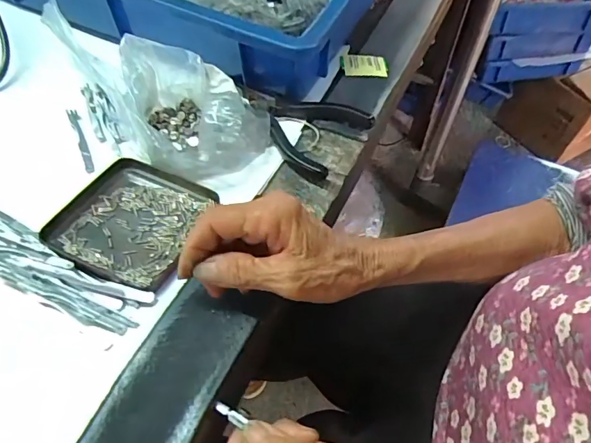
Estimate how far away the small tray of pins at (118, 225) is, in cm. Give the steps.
Opposite edges: (158, 169), (90, 274)
Real size ≈ 9.4 cm
Size in the image = √((158 - 90)² + (274 - 169)²) = 125 px
Focal length ≈ 450 px
Depth = focal length × real size / size in the image = 450 × 9.4 / 125 = 33.8 cm
